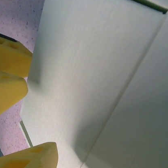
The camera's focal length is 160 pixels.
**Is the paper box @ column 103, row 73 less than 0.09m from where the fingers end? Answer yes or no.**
Yes

